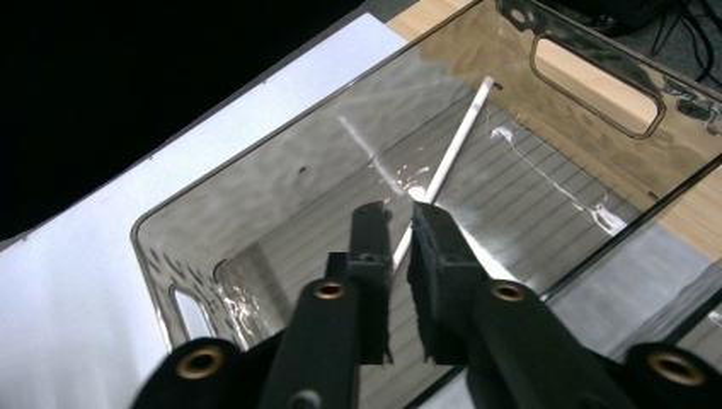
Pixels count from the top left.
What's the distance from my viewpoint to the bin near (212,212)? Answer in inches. 8.9 in
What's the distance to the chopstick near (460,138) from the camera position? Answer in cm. 26.4 cm
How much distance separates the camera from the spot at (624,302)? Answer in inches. 7.7 in
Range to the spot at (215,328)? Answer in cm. 21.1 cm
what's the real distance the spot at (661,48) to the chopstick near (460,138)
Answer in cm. 115.3 cm
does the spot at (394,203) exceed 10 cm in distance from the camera yep
